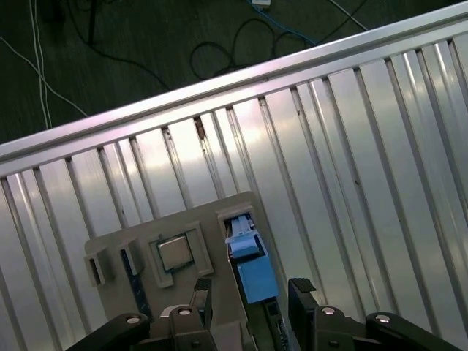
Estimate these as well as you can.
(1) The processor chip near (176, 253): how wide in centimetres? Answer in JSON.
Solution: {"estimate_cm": 3.2}
